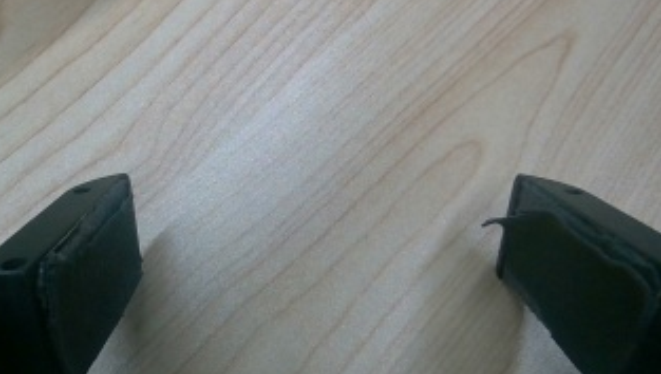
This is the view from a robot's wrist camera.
Estimate depth: pixel (243,324).
[A] 6.2 inches
[B] 3.7 inches
B
Estimate depth: pixel (442,161).
[A] 11.0 inches
[B] 7.1 inches
[C] 4.6 inches
C
Estimate depth: pixel (134,11).
[A] 11.2 inches
[B] 5.1 inches
[C] 2.3 inches
B
